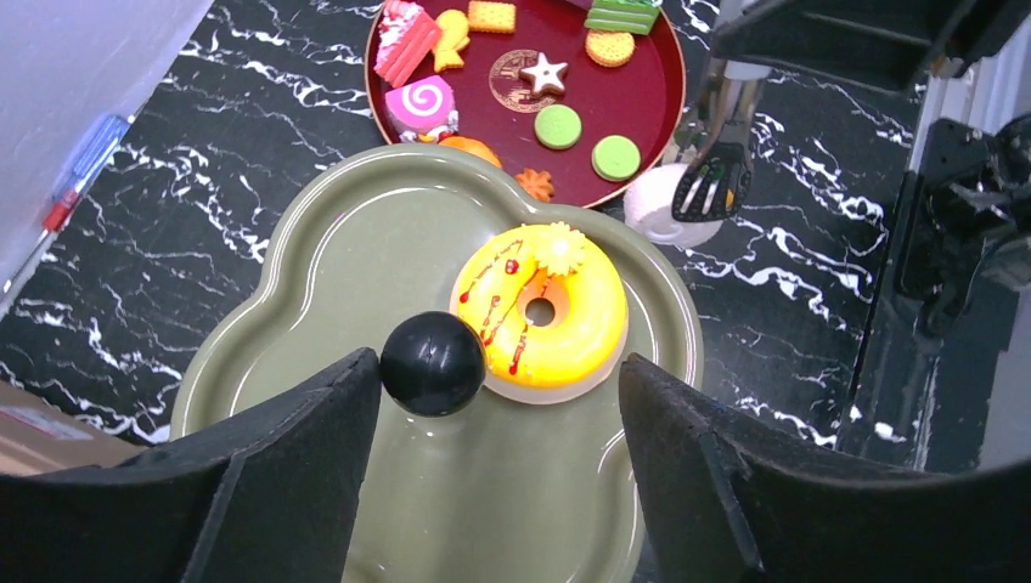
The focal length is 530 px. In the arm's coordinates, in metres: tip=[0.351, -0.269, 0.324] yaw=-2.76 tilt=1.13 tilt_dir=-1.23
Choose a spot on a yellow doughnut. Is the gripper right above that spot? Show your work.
Yellow doughnut: pixel (552, 358)
Going straight down, the gripper lands at: (491, 372)
Gap right in the picture: about 0.021 m
Gap up in the picture: about 0.004 m
Picture right, in the arm's axes = (cos(yaw), sin(yaw)) = (cos(-2.76), sin(-2.76)) = (-0.928, -0.372)
Picture up, in the arm's axes = (-sin(yaw), cos(yaw)) = (0.372, -0.928)
Move = gap right * picture right + gap up * picture up = 0.021 * (-0.928, -0.372) + 0.004 * (0.372, -0.928) = (-0.018, -0.012) m
Target = tip + move = (0.351, -0.269) + (-0.018, -0.012) = (0.333, -0.281) m
Length of the move = sqrt((-0.018)^2 + (-0.012)^2) = 0.022 m
Lined up (within 0.02 m)? 0.022 >= 0.02, so no
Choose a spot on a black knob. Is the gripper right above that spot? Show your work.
Black knob: pixel (431, 357)
Going straight down, the gripper lands at: (491, 372)
Gap right in the picture: about -0.018 m
Gap up in the picture: about -0.001 m
Picture right, in the arm's axes = (cos(yaw), sin(yaw)) = (cos(-2.76), sin(-2.76)) = (-0.928, -0.372)
Picture up, in the arm's axes = (-sin(yaw), cos(yaw)) = (0.372, -0.928)
Move = gap right * picture right + gap up * picture up = -0.018 * (-0.928, -0.372) + (-0.001) * (0.372, -0.928) = (0.016, 0.008) m
Target = tip + move = (0.351, -0.269) + (0.016, 0.008) = (0.367, -0.261) m
Length of the move = sqrt(0.016^2 + 0.008^2) = 0.018 m
Lined up (within 0.02 m)? 0.018 < 0.02, so yes
